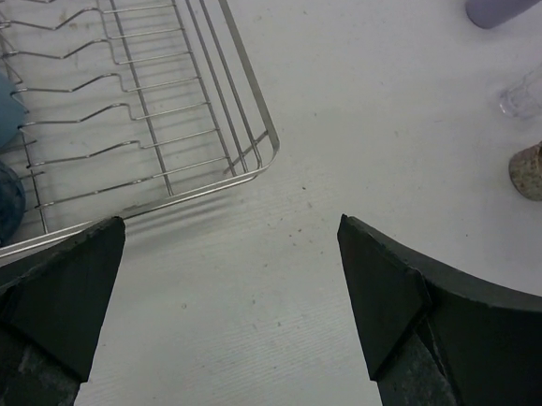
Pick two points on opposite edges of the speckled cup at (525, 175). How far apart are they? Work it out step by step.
Real size ≈ 5.8 cm
Endpoints: (525, 149), (525, 196)
Size in the image = 196 - 149 = 47 px
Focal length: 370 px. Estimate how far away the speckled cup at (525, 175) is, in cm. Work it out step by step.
Depth = focal length * real size / size in the image = 370 * 5.8 / 47 = 45.7 cm
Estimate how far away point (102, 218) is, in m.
0.338
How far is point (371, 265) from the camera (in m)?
0.113
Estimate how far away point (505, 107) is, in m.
0.465
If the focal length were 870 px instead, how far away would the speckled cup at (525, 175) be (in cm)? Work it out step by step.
Depth = focal length * real size / size in the image = 870 * 5.8 / 47 = 107.4 cm
